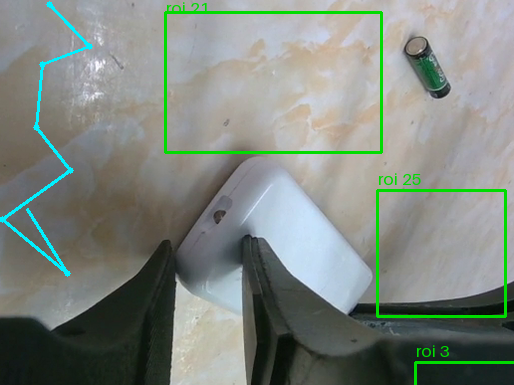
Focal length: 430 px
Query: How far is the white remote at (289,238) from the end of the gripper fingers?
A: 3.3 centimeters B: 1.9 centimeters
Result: A
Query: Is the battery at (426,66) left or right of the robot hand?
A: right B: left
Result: A
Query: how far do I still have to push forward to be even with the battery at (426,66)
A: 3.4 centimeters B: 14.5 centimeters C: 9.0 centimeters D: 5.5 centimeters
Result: C
